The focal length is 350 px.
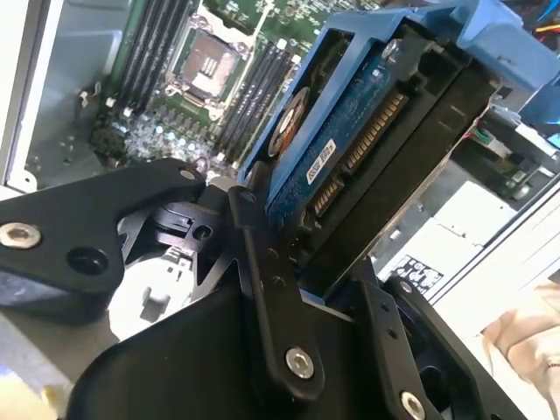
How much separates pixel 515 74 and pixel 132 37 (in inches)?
15.25

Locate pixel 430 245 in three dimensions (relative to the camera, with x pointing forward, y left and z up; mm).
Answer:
(319, -139, -33)

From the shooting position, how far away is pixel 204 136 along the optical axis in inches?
16.15

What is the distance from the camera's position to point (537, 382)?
0.733m

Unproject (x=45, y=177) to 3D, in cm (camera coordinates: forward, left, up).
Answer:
(30.6, 20.9, 2.9)

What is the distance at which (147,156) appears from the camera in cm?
42.9

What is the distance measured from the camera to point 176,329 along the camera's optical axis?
6.7 centimetres

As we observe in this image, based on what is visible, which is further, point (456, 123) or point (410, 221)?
point (410, 221)

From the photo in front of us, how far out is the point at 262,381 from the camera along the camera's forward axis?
0.201 ft

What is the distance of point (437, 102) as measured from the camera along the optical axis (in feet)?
0.273

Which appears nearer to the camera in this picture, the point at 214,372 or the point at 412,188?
the point at 214,372

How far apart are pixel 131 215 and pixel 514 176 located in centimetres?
34.8

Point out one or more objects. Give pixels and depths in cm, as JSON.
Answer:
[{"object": "disk", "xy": [349, 150], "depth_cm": 9.6}]

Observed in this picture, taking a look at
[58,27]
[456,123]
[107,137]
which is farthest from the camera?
[107,137]

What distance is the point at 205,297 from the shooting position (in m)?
0.079

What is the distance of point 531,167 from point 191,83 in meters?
0.350

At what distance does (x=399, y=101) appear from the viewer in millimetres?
87

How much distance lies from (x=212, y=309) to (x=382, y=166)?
55 millimetres
